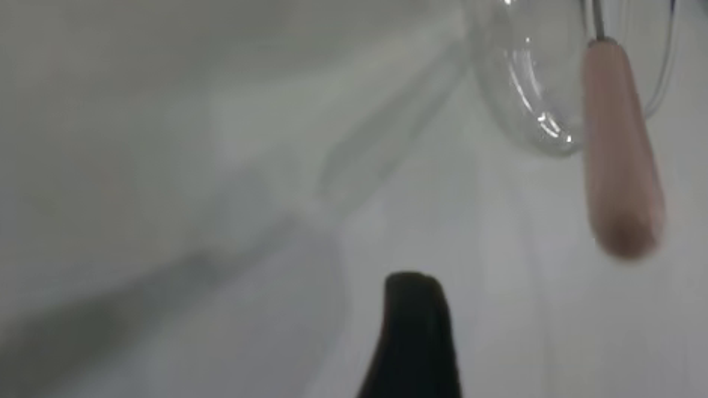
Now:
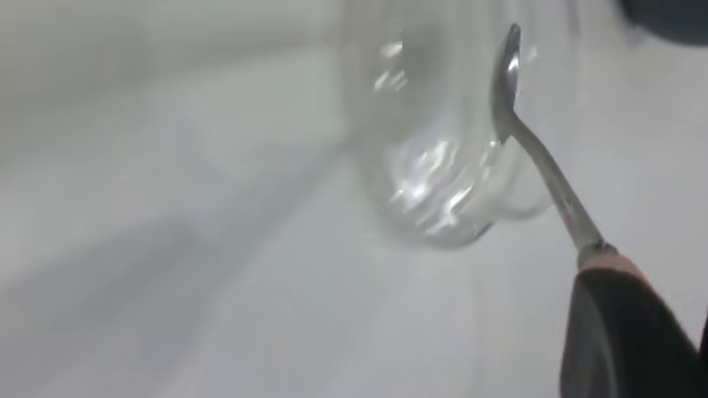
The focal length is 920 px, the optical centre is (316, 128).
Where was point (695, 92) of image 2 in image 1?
out of view
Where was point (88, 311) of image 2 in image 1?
[249, 112]
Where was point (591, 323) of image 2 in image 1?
on the gripper
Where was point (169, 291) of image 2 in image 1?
[315, 117]
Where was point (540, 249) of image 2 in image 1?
hidden
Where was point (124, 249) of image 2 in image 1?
[282, 62]
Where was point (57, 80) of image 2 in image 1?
out of view
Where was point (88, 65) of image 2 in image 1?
out of view
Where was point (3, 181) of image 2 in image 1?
out of view
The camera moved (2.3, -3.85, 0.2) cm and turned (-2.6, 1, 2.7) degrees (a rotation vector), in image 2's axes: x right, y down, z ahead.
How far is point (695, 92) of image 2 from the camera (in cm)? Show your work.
Match in image 1: out of view, so can't triangulate
Estimated depth ~ 47.9 cm
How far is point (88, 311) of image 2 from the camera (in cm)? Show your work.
Match in image 1: (249, 112)
Lens distortion: small
With the camera's turn undone = (249, 112) rotated by (2.6, -1, -2.7) degrees = (231, 74)
Disparity in y = 74 - 311 = -237 px
Pixels from centre = 74 - 128 = -54 px
Depth = (focal length * move down - pixels from centre * move ahead) / disparity = (920 * (-3.85) - (-54) * 0.2) / (-237) = (-3542 - (-10.8)) / (-237) = -3531.2 / (-237) = 14.9 cm
